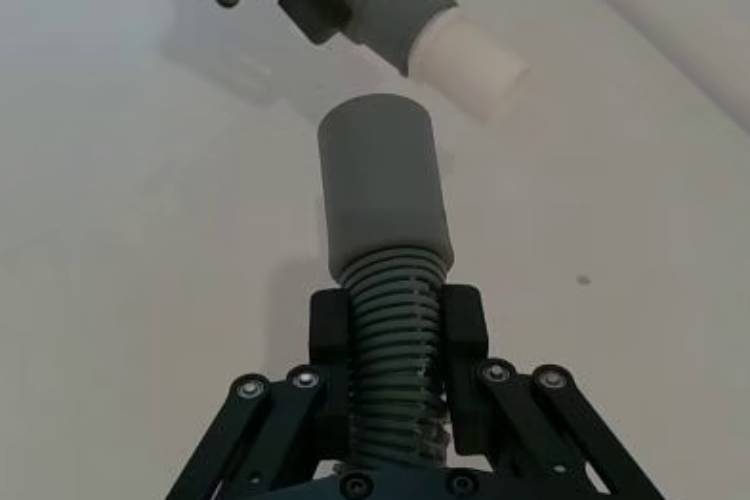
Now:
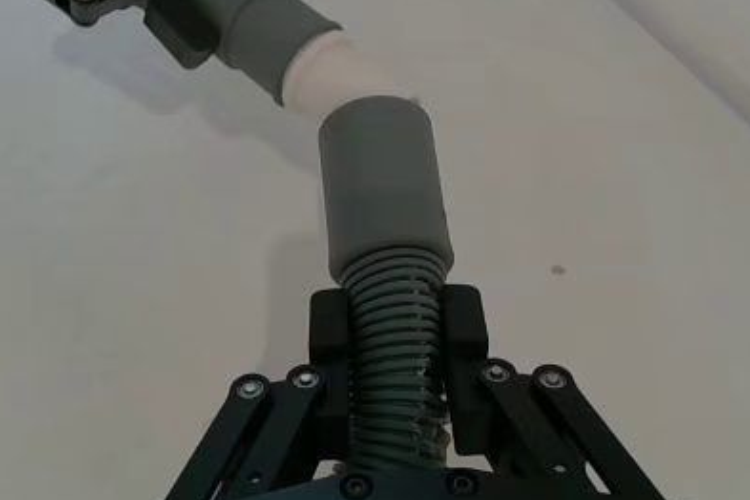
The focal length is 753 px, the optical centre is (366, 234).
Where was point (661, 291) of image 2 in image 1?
[681, 304]
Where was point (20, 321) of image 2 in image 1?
[87, 311]
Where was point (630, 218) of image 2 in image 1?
[653, 235]
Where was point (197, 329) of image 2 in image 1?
[250, 323]
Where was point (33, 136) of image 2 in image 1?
[98, 140]
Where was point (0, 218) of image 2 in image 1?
[69, 215]
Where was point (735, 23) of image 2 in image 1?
out of view
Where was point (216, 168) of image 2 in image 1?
[267, 176]
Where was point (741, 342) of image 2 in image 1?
out of view
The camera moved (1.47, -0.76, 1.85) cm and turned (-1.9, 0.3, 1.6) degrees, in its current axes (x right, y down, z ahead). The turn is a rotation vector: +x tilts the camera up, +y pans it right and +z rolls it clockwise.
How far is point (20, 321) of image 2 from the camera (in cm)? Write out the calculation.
In image 1: (87, 311)
Lens distortion: small
With the camera's turn undone = (87, 311) rotated by (1.9, -0.3, -1.6) degrees = (85, 294)
Parallax in x = 85 − 20 = 65 px
Pixels from centre = 85 − 366 = -281 px
Depth = (focal length × move right − pixels from centre × move ahead) / parallax = (753 × 1.47 − (-281) × 1.85) / 65 = (1106.91 − (-519.85)) / 65 = 1626.76 / 65 = 25.0 cm
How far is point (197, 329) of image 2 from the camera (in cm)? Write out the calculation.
In image 1: (250, 323)
Lens distortion: small
With the camera's turn undone = (250, 323) rotated by (1.9, -0.3, -1.6) degrees = (249, 301)
Parallax in x = 249 − 197 = 52 px
Pixels from centre = 249 − 366 = -117 px
Depth = (focal length × move right − pixels from centre × move ahead) / parallax = (753 × 1.47 − (-117) × 1.85) / 52 = (1106.91 − (-216.45)) / 52 = 1323.36 / 52 = 25.4 cm
